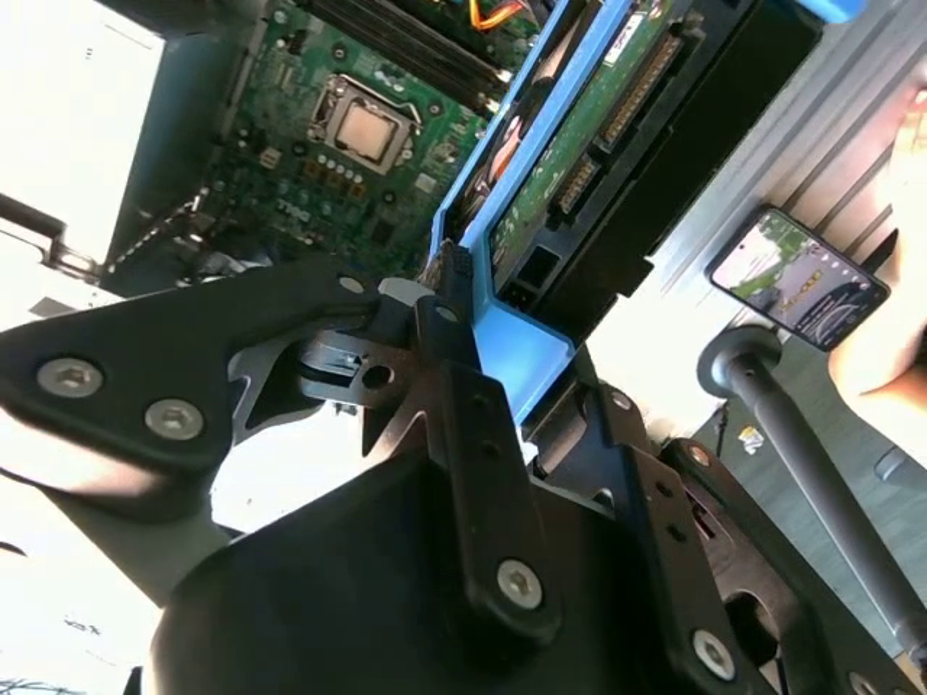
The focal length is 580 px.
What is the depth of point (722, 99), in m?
0.103
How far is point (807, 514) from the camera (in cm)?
187.7
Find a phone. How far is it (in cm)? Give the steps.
Pixel: (793, 278)
Edge pixels: (771, 319), (825, 243)
Span in pixels = √((825 − 771)² + (319 − 243)²) = 93 px
Actual span ≈ 7.6 cm
Distance from the camera = focal length × actual span / span in pixels = 580 × 7.6 / 93 = 47.4 cm
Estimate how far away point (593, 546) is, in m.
0.084
